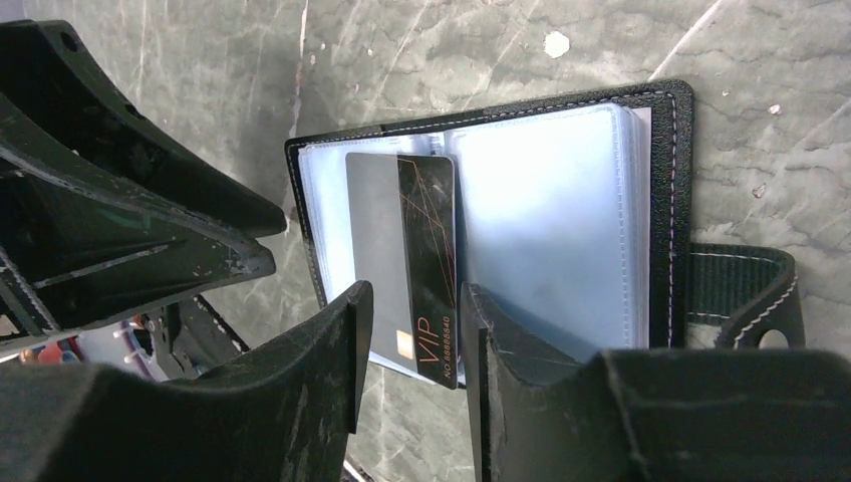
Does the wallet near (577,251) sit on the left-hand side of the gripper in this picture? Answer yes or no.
No
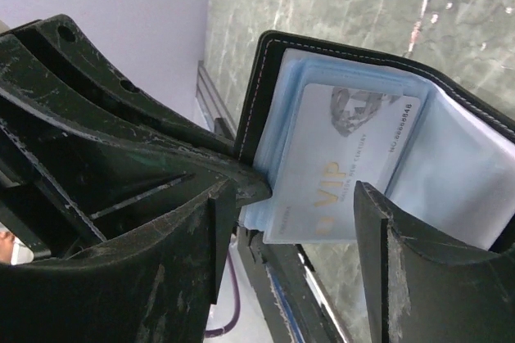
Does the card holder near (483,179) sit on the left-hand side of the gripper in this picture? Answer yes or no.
No
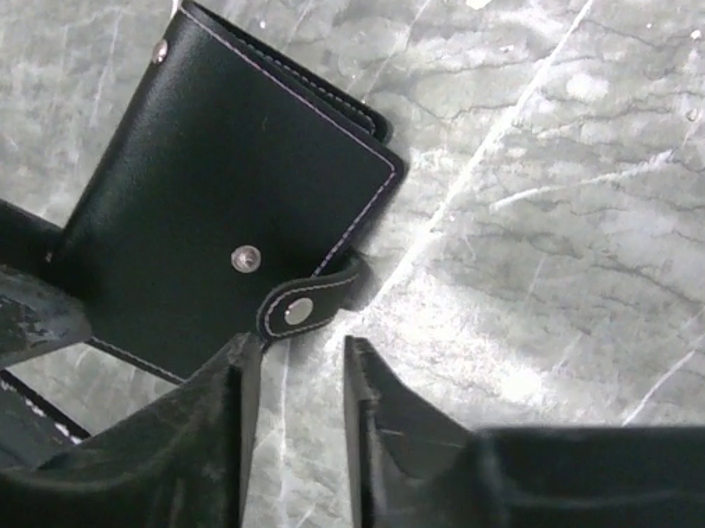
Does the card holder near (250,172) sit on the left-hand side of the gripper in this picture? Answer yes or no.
Yes
